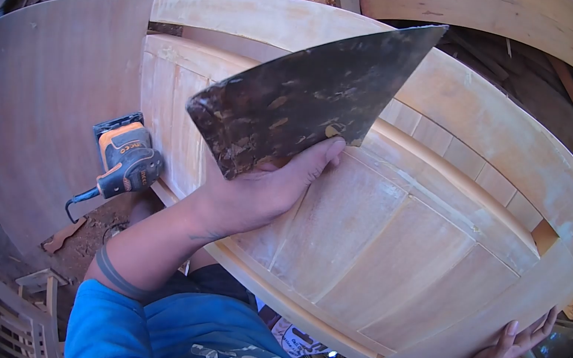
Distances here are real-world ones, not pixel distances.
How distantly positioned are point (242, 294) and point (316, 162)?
16.79 inches

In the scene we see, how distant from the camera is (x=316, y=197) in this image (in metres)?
0.202

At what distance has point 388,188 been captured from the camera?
6.36 inches

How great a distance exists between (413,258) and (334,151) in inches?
4.73

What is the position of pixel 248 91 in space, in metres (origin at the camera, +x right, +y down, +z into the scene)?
(-0.012, -0.027, 0.066)

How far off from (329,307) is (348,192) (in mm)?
169

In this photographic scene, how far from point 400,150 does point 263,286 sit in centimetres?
27.7

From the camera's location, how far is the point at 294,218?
0.226 m

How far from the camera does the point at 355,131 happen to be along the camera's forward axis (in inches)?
5.66

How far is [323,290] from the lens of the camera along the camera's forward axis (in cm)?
24.8

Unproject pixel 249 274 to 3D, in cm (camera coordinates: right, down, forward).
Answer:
(-5.7, 14.7, 32.8)

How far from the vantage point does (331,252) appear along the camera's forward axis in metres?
0.217

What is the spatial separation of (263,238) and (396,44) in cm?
24.5

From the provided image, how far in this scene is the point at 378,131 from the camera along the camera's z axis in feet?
0.495

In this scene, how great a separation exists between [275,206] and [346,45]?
10.3 centimetres

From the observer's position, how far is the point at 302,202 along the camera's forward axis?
0.702ft

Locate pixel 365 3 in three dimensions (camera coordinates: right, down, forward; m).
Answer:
(0.340, -0.764, 0.732)

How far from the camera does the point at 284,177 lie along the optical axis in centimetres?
13.9
